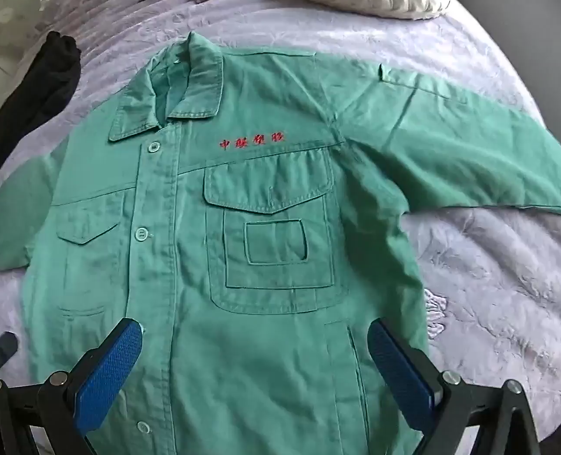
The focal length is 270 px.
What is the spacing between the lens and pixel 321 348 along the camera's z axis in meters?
0.186

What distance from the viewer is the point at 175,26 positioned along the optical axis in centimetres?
38.8

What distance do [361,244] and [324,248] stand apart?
0.031 m

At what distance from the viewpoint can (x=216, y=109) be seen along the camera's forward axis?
266 mm

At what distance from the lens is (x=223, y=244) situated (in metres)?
0.222

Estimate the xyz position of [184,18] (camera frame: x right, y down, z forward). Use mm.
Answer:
(-177, -424, 392)

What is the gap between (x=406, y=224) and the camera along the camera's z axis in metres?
0.228

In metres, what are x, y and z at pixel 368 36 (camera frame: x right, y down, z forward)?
(0.135, -0.279, 0.304)

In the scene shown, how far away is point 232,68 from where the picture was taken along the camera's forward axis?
0.280m

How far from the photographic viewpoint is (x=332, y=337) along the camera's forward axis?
190 millimetres

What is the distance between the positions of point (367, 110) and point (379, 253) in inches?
5.95

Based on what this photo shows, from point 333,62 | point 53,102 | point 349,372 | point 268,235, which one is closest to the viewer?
point 349,372

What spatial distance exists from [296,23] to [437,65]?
0.221 meters

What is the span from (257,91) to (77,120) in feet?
1.186

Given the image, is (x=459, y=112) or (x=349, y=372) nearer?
(x=349, y=372)

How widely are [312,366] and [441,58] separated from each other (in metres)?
0.417

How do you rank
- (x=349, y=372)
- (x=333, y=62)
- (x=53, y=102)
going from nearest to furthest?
(x=349, y=372), (x=333, y=62), (x=53, y=102)

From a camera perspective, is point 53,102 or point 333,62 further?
point 53,102

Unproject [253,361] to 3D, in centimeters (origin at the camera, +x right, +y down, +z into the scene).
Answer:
(-1.8, 10.1, 18.3)

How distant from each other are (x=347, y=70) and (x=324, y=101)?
0.072 metres

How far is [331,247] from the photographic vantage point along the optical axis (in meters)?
0.217

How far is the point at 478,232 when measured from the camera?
216 mm

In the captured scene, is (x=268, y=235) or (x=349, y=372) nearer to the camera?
(x=349, y=372)
